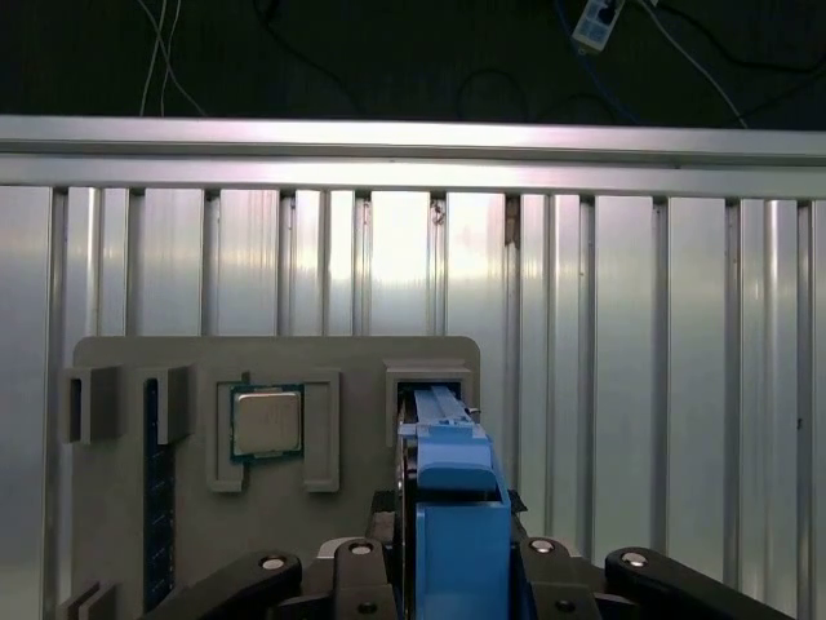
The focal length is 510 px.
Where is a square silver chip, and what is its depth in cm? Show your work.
Location: (265, 413)
Opposite edges: (266, 389), (268, 455)
Size in the image = √((268 - 266)² + (455 - 389)²) = 66 px
Physical size ≈ 3.2 cm
Depth = focal length · physical size / size in the image = 510 · 3.2 / 66 = 24.7 cm
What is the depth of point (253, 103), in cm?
110.5
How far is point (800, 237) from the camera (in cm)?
28.0
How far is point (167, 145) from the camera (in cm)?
27.0
